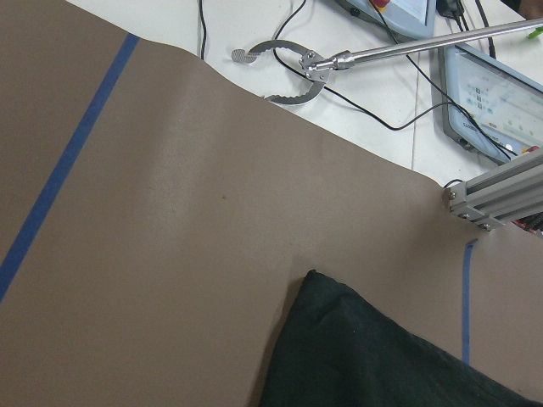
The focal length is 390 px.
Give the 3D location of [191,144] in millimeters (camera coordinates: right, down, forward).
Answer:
(-69, -52, 338)

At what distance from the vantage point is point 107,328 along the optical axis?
0.872ft

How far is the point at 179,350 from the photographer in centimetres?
28.1

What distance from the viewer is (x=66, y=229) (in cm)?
27.5

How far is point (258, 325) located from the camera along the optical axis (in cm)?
31.2

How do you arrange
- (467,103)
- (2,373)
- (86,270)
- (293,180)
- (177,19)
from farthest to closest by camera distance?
1. (467,103)
2. (177,19)
3. (293,180)
4. (86,270)
5. (2,373)

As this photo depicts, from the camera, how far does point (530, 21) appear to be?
2.586ft

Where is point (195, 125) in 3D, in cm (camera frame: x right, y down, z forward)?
(-6.7, -7.1, 34.6)

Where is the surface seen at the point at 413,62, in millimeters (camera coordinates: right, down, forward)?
(242, -245, 674)

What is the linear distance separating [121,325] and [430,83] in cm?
64.6

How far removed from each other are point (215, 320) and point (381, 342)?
15.4cm

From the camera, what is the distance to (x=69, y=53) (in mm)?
319

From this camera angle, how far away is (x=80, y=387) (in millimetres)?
249

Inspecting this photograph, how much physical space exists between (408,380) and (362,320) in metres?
0.066

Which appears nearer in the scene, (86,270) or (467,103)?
(86,270)

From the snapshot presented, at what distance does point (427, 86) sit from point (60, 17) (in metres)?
0.580

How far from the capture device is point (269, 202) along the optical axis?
0.353m

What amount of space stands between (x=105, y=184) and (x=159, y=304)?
0.323ft

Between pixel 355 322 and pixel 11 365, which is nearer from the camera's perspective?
pixel 11 365

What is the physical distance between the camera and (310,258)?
353 mm

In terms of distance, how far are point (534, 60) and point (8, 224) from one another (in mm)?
1061

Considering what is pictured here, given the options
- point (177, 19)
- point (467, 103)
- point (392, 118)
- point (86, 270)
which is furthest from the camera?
point (467, 103)

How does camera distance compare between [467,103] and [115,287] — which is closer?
[115,287]
